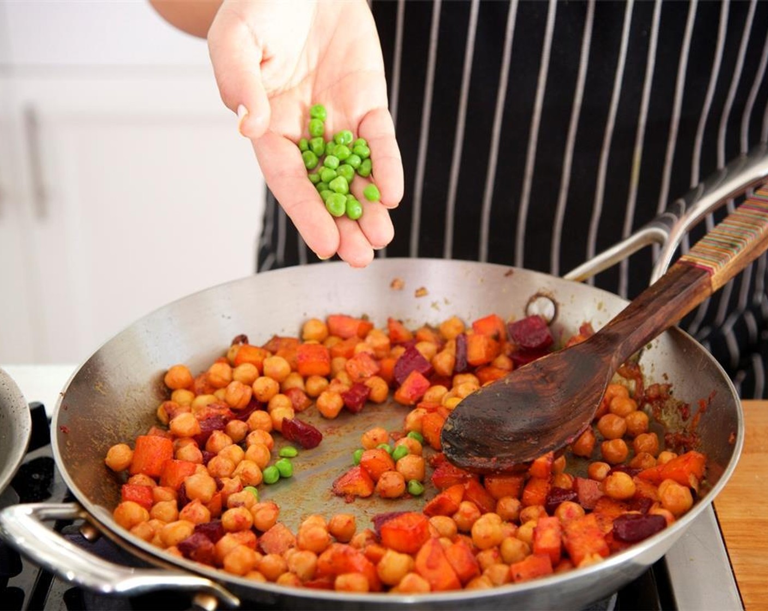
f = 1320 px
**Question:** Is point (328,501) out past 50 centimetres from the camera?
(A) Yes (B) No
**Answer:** (A)

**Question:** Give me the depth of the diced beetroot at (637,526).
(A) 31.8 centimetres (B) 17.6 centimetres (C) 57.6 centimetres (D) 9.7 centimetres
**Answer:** (C)

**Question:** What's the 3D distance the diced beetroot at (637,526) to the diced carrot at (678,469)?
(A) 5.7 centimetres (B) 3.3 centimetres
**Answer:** (A)

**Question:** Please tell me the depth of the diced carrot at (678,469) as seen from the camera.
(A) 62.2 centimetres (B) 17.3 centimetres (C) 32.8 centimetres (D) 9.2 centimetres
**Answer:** (A)

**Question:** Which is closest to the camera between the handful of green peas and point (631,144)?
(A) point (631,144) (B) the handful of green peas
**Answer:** (B)

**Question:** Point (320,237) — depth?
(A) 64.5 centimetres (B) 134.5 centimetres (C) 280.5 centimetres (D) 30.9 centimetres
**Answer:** (A)

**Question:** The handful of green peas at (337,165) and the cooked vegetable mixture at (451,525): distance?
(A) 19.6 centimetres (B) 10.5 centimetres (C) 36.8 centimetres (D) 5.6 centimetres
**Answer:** (A)

